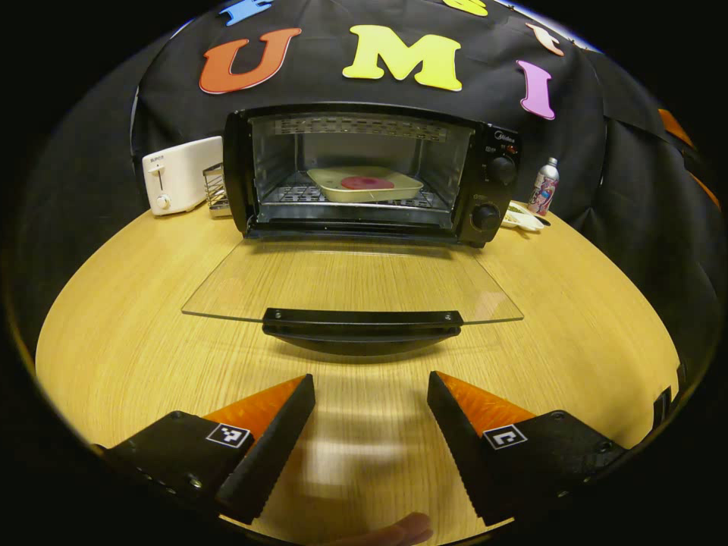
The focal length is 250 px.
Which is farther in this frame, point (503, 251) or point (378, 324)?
point (503, 251)

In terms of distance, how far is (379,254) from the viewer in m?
0.278

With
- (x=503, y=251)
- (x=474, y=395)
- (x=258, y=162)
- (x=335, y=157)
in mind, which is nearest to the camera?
(x=474, y=395)

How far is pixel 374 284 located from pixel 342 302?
0.131ft

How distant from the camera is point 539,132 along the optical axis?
0.488 metres

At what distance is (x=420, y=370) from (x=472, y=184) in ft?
0.722

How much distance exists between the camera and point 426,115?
0.188m

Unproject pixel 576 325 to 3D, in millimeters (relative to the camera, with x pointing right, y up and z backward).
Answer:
(241, -67, -190)

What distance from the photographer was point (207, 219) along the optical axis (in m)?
0.344

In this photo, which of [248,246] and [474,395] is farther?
[248,246]

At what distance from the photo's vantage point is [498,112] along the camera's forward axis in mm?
474

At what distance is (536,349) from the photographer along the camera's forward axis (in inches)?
6.70

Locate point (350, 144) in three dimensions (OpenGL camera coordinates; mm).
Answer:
(-27, 269, -389)

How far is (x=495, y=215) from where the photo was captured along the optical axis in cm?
24.4

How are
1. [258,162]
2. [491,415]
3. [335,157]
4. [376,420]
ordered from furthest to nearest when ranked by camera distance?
[335,157] > [258,162] > [376,420] > [491,415]

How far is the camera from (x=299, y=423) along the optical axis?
106mm

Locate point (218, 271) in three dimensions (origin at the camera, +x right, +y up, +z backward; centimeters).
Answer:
(-16.4, 0.3, -23.9)

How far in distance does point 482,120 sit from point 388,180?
1.595 feet

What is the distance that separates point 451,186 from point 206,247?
32.9 cm

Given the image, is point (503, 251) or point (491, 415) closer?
point (491, 415)

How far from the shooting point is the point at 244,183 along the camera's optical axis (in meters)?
0.231

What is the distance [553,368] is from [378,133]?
1.204 feet

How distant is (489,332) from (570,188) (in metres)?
0.840
